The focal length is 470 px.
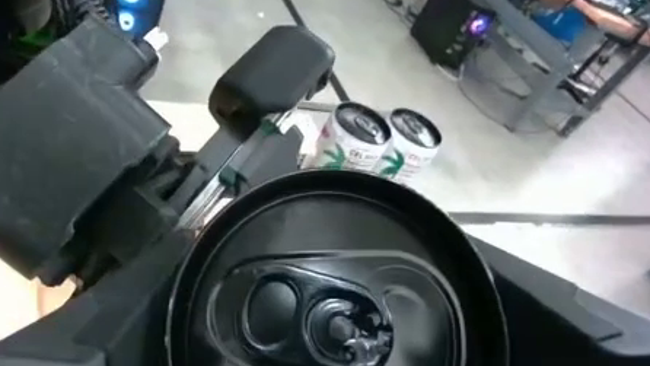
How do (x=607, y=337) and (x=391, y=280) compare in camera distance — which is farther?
(x=391, y=280)

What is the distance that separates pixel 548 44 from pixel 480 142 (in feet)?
2.64

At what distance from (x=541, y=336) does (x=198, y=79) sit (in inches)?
86.80

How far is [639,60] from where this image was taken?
3.03 m

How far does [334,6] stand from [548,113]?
167.0cm

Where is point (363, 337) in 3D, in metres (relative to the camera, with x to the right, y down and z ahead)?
(0.006, 0.026, 0.082)

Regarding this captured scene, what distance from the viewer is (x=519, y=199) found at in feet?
8.48

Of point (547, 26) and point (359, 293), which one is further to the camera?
point (547, 26)

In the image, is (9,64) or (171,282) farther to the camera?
(9,64)

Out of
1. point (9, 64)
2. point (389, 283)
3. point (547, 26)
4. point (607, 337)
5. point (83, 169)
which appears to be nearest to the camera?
point (607, 337)

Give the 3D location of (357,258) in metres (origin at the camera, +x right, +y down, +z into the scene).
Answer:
(0.006, 0.014, 0.088)

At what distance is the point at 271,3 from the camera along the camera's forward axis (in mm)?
3026

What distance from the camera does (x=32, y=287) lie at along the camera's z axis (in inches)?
15.47

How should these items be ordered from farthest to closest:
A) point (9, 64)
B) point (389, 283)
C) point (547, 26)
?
point (547, 26) → point (9, 64) → point (389, 283)

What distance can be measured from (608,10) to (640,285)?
1.47m

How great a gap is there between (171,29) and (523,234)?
2.00 meters

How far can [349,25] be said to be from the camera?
3309 mm

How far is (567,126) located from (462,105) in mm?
826

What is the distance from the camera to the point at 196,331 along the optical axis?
8.3cm

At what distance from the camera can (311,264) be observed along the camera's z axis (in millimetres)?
88

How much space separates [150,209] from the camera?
149 mm

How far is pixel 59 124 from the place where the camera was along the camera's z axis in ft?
0.35

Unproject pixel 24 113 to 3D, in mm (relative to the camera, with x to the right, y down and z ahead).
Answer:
(-70, -16, 104)
